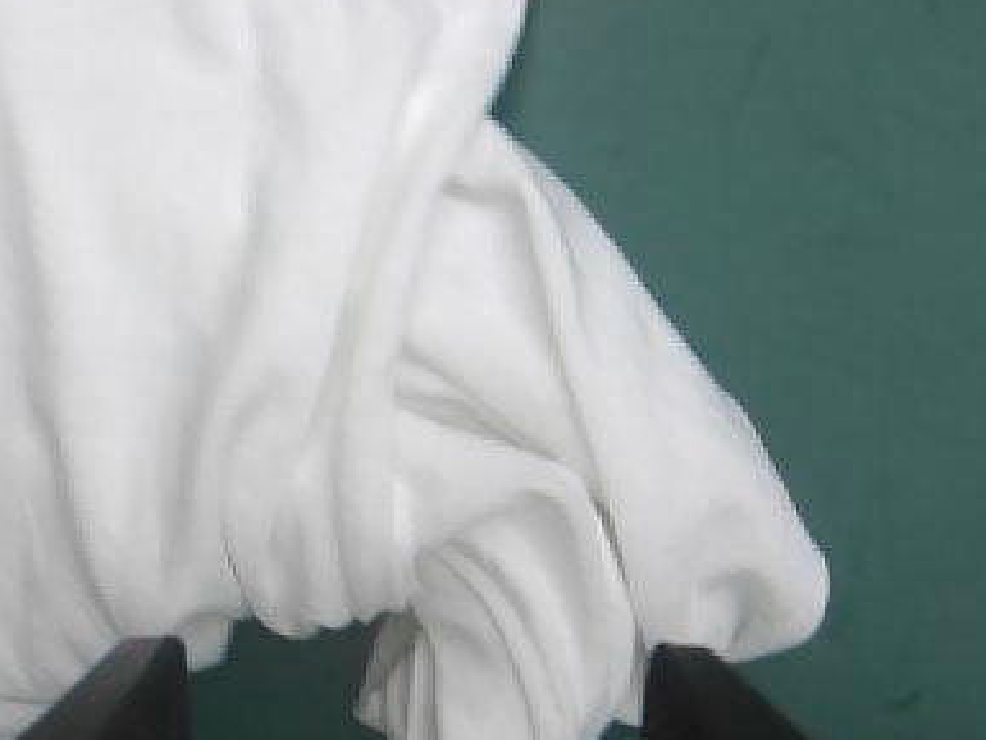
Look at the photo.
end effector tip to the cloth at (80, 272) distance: 18 cm
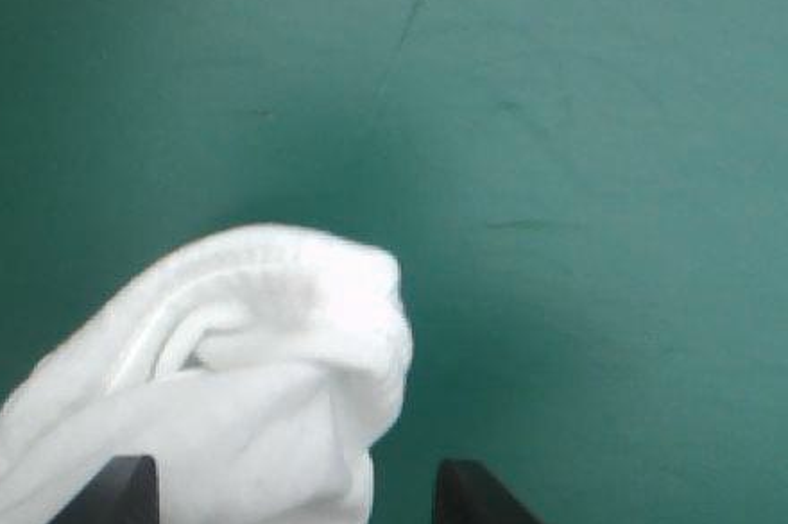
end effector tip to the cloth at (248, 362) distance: 3 cm
